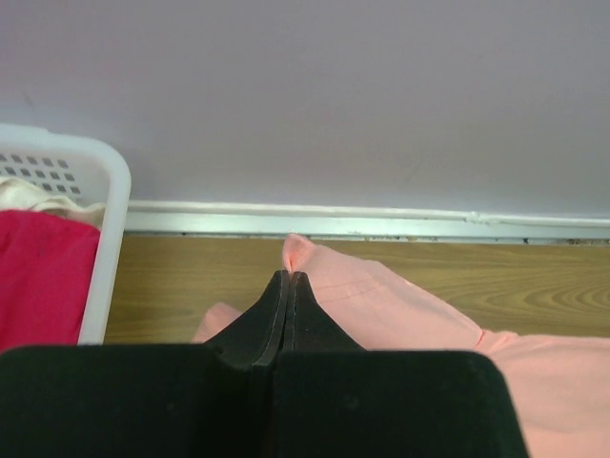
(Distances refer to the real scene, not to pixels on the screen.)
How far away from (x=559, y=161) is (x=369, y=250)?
19.5 cm

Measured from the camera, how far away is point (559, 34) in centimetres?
21.7

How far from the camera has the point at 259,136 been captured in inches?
11.42

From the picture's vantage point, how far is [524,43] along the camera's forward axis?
0.725ft

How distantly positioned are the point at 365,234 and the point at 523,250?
18.3 cm

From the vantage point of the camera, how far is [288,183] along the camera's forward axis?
14.06 inches

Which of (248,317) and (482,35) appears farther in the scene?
(482,35)

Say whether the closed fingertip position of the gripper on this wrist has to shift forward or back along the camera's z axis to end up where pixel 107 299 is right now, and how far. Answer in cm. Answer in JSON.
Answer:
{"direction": "forward", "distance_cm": 7.8}

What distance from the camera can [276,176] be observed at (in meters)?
0.345

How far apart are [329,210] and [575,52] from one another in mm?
237

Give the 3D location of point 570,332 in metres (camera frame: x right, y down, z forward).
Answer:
(0.277, 0.104, 0.389)

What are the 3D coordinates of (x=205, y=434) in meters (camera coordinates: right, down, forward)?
(-0.010, 0.021, 0.038)

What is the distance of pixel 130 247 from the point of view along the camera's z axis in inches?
13.56

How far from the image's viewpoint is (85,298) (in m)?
0.241

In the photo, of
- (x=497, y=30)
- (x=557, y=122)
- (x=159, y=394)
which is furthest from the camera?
(x=557, y=122)

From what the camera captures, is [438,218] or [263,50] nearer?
[263,50]

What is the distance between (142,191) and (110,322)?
123 mm

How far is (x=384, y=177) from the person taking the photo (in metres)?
0.355

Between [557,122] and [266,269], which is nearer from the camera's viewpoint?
[557,122]

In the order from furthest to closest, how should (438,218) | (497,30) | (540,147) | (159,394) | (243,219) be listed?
(438,218), (243,219), (540,147), (497,30), (159,394)

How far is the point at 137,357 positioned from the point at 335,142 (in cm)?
28.5

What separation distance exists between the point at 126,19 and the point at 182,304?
0.225m

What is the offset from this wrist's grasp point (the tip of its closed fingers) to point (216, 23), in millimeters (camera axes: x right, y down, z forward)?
(-43, -132, 51)

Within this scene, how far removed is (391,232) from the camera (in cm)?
40.6

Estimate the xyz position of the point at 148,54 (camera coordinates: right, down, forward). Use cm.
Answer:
(-9.3, -10.4, 21.6)

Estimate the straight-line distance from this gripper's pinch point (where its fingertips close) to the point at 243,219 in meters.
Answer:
0.244

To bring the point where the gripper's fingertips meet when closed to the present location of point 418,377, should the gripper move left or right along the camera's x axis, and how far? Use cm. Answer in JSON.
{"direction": "right", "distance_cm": 1.6}
